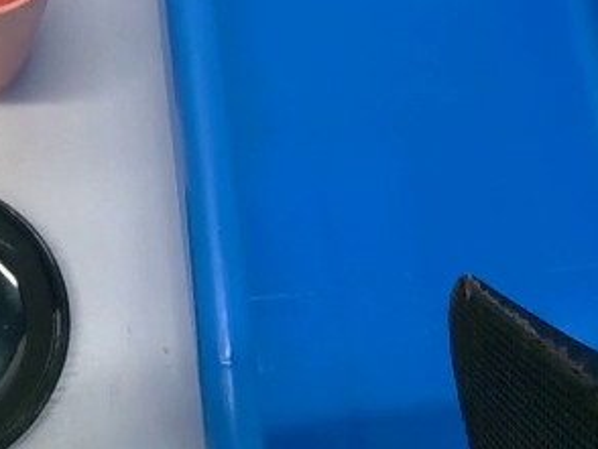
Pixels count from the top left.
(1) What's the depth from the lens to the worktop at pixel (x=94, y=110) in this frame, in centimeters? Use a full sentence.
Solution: In this image, the depth of the worktop at pixel (x=94, y=110) is roughly 44.5 cm.
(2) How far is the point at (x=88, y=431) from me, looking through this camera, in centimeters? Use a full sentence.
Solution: Looking through the camera, the point at (x=88, y=431) is about 40.7 cm away.
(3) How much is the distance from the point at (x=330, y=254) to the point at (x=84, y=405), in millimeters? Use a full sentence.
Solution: The segment joining the point at (x=330, y=254) and the point at (x=84, y=405) has a length of 163 mm.
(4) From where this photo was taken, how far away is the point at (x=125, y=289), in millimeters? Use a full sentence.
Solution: In camera coordinates, the point at (x=125, y=289) has a depth of 430 mm.
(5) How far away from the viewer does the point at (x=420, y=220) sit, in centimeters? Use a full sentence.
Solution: The distance from the camera to the point at (x=420, y=220) is 50.1 cm.
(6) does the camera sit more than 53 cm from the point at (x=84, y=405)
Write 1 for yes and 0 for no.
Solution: 0
